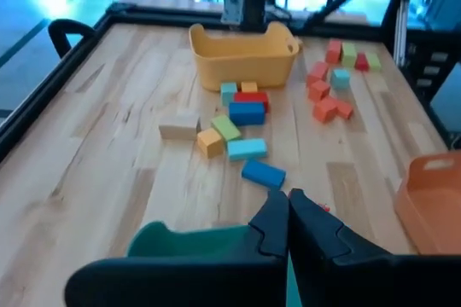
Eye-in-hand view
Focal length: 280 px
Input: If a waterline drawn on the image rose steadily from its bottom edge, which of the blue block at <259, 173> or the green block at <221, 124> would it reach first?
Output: The blue block.
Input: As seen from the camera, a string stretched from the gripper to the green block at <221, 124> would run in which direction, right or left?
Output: Left.
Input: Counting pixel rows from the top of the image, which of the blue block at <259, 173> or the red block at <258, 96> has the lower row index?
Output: The red block.
